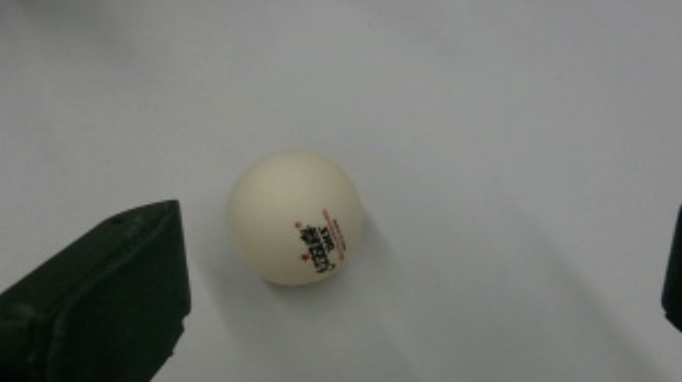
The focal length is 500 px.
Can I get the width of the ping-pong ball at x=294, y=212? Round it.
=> around 4 cm
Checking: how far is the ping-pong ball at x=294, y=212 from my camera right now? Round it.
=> around 13 cm
